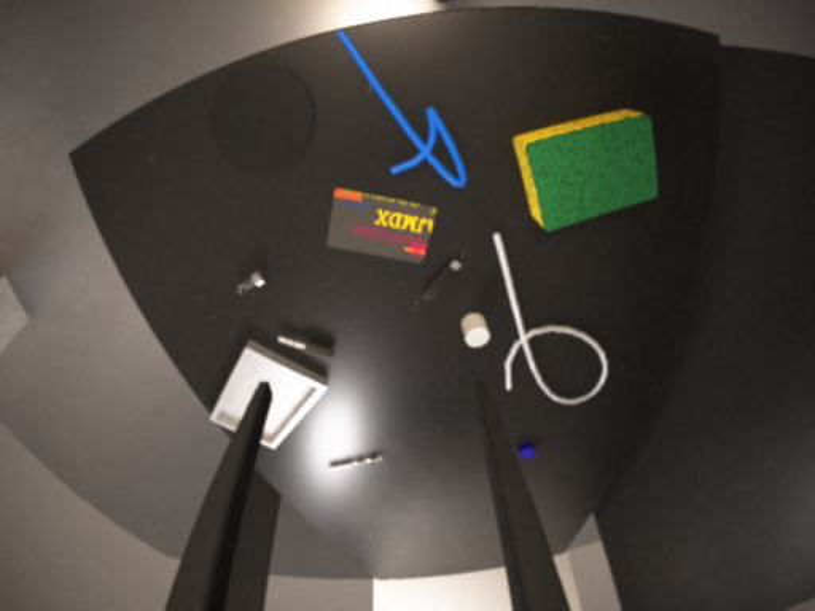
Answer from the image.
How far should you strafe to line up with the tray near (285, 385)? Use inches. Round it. left: 5
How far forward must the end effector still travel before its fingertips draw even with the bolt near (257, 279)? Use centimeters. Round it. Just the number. 16
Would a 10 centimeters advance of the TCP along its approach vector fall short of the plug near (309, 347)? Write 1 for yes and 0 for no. 1
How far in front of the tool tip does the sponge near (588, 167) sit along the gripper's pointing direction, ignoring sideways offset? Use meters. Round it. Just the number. 0.14
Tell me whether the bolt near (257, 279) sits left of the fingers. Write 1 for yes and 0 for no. 1
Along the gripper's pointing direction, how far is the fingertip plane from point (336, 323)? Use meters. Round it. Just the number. 0.18
